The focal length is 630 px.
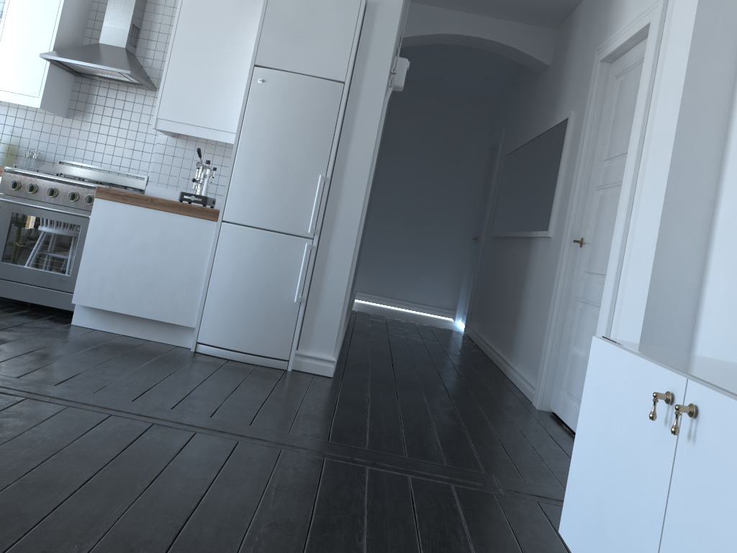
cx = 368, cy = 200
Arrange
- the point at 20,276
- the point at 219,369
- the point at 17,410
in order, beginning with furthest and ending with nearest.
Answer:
the point at 20,276
the point at 219,369
the point at 17,410

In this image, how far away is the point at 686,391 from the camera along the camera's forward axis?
1.38 m

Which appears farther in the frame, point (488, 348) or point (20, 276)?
point (488, 348)

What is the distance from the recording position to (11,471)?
191cm

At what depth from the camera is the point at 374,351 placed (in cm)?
510

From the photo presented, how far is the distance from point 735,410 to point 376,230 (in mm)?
7606

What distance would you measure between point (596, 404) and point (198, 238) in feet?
8.87

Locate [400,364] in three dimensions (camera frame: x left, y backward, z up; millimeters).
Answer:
(-240, -4744, -1226)

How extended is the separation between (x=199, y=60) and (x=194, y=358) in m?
1.97

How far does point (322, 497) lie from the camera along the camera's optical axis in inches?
84.7

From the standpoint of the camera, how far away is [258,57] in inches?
156

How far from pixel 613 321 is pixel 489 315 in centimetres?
317

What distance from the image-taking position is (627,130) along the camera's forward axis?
373 centimetres

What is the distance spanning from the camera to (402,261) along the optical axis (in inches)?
345

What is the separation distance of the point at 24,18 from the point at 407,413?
12.3ft

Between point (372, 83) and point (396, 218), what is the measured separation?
192 inches

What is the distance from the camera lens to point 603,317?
10.9 ft

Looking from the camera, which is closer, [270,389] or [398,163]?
[270,389]

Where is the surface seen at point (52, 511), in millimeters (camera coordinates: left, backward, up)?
(867, -1736, -851)

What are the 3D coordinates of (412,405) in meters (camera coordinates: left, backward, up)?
(-0.25, -3.61, -1.17)

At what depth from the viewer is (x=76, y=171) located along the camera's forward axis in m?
4.77

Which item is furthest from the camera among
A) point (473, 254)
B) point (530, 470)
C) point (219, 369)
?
point (473, 254)

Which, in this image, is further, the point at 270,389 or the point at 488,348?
the point at 488,348
